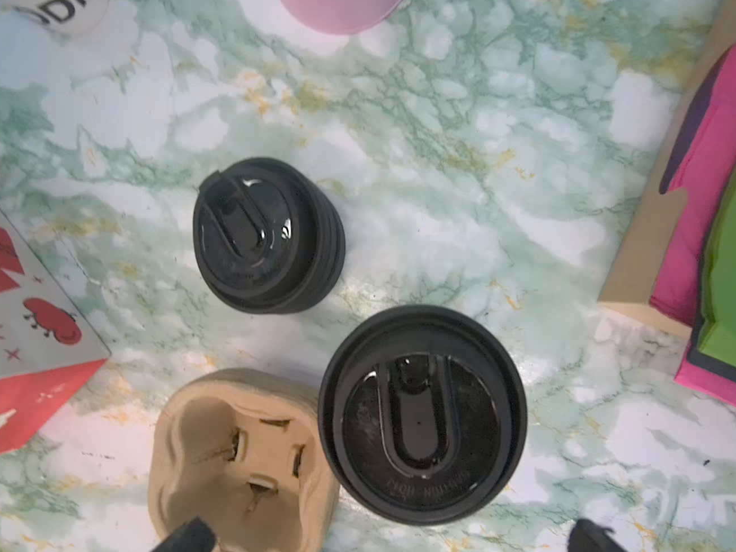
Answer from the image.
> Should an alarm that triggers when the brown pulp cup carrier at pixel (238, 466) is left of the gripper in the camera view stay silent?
no
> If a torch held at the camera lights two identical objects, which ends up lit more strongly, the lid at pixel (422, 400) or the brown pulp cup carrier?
the lid
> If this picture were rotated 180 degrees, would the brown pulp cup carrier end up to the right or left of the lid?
right
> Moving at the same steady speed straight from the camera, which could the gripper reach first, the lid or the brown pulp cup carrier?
the lid
